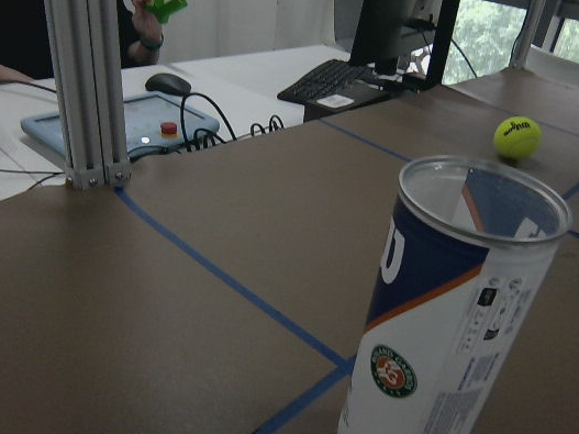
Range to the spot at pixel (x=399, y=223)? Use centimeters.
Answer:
22.1 centimeters
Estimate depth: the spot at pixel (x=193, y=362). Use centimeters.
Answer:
39.6 centimeters
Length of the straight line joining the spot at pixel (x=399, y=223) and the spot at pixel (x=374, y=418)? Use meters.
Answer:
0.114 meters
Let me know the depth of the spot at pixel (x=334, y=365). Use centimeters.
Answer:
40.5 centimeters
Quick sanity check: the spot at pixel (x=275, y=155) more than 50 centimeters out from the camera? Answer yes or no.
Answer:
Yes
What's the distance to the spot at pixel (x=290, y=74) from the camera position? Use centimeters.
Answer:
147.1 centimeters
